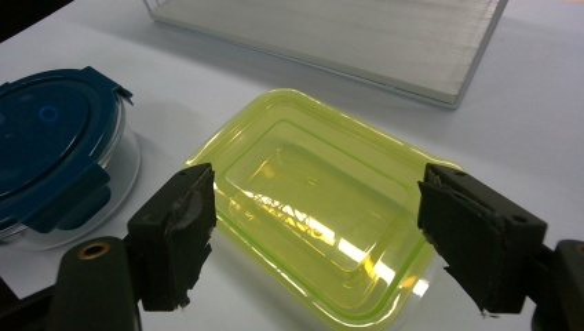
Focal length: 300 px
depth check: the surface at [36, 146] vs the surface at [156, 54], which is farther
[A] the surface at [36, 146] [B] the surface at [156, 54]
B
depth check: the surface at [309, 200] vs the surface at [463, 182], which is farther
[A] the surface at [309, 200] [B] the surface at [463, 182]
A
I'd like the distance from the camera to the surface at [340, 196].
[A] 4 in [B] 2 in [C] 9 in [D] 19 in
C
